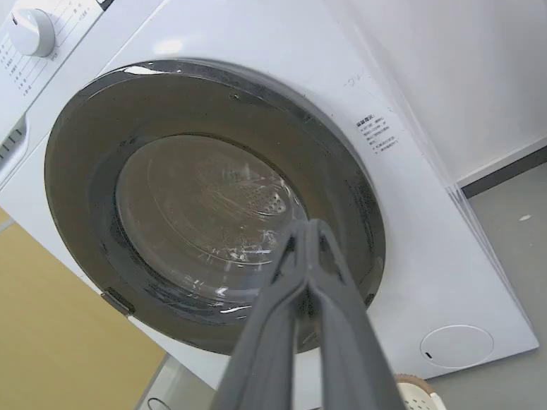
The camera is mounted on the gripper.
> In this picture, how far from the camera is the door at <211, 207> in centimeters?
56.3 centimeters
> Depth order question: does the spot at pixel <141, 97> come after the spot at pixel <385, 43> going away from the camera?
no
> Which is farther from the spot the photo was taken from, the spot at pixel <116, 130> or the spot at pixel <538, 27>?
the spot at pixel <538, 27>
